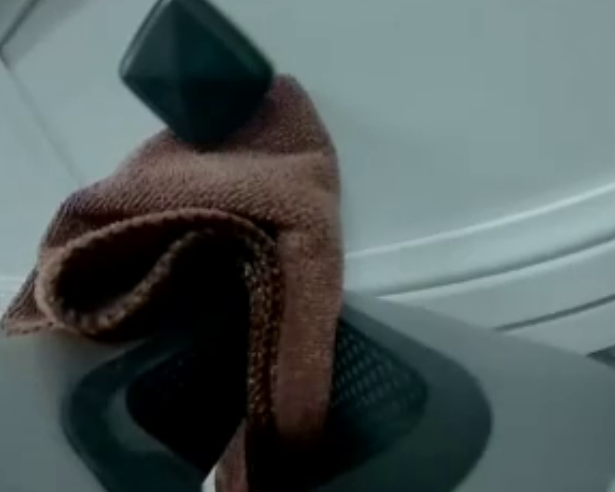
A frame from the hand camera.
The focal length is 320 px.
Camera distance of the spot at 274,310, in millimeters? -> 92 mm
How far is the spot at 304,291 from where the picture was taken, in millimeters? -> 92 mm
What is the distance between the camera and the spot at 284,308, in millimeters? -> 92 mm
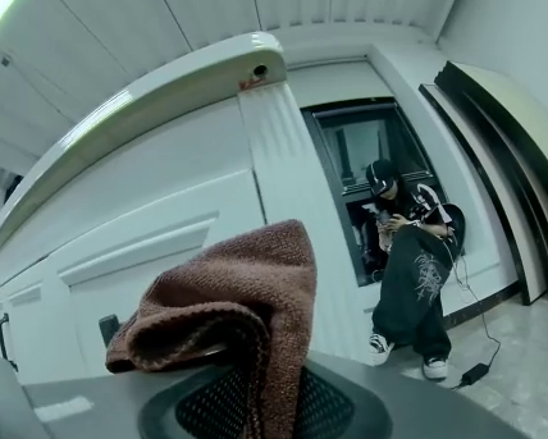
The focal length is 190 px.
Camera distance of the person at 414,268, in millimeters? -> 628 mm
How far is the spot at 348,273 from where the picture was taken, in millimeters? -> 121 mm
What is the distance between the camera and the cloth at 238,315, in millimeters? -> 71 mm
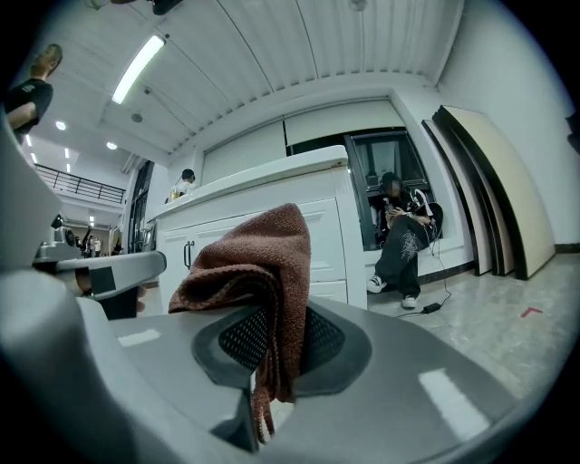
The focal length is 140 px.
Camera distance of the spot at 332,154, in millimeters? -> 345 mm
How far is the reddish-brown cloth at 257,257 from where the picture was taken, in millimeters? -> 77 mm
What is the distance between the camera and the spot at 302,333, in millimeters? -> 73 mm
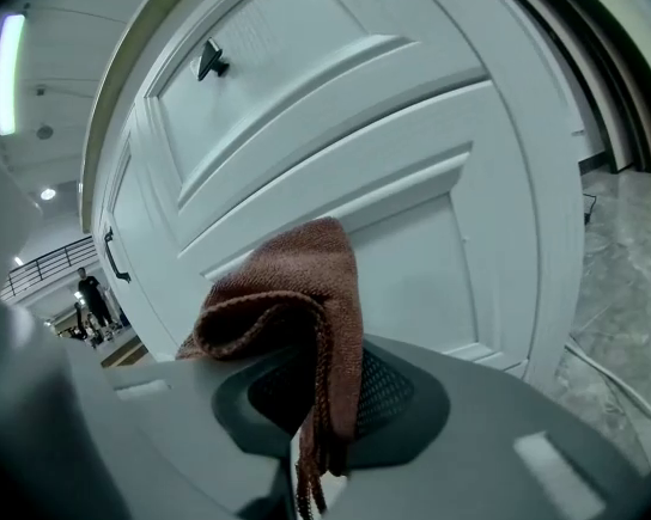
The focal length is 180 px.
Camera distance of the spot at 391,157, in millimeters? -> 80 mm
How far is the cloth at 300,292 from where the picture was taken, in millimeters? -> 79 mm
What is the distance between the camera and the spot at 318,165, in millimeters? -> 93 mm
